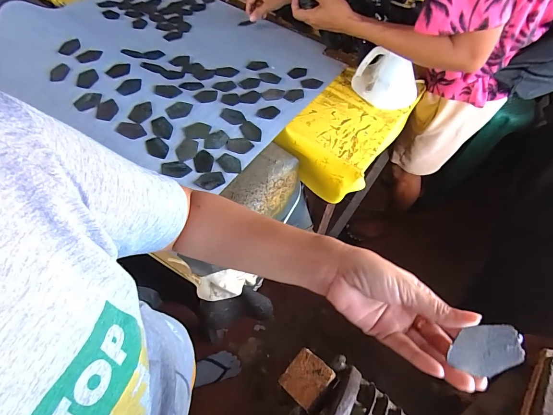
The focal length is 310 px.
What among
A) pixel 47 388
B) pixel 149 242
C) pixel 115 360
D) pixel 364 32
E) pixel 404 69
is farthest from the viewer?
pixel 404 69

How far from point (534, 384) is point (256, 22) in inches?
40.49

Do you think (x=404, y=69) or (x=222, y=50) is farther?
(x=222, y=50)

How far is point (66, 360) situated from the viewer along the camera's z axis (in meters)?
0.199

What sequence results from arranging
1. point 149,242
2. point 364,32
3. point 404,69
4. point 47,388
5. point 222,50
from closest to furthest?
point 47,388
point 149,242
point 364,32
point 404,69
point 222,50

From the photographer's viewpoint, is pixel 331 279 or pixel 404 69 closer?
pixel 331 279

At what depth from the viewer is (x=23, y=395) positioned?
179 mm

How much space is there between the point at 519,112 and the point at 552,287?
81.1cm

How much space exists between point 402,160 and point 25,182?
1017 mm

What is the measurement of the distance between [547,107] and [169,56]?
1.444m

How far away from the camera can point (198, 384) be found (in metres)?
1.105

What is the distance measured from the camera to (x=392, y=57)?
2.301 feet

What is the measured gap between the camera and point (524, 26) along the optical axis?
0.630 metres

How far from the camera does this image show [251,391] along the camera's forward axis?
1133 mm

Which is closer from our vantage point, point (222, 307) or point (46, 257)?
point (46, 257)

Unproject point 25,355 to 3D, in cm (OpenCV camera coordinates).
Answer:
(-14.6, 8.6, 17.9)

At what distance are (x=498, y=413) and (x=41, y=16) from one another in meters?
1.450

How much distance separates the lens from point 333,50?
86.5cm

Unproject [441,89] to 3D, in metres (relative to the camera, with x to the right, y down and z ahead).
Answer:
(0.421, -0.300, 0.786)

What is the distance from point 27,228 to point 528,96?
0.984 m

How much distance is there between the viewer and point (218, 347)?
118.5cm

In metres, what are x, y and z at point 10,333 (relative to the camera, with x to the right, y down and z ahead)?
(-0.148, 0.070, 0.171)

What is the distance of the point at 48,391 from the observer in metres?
0.191
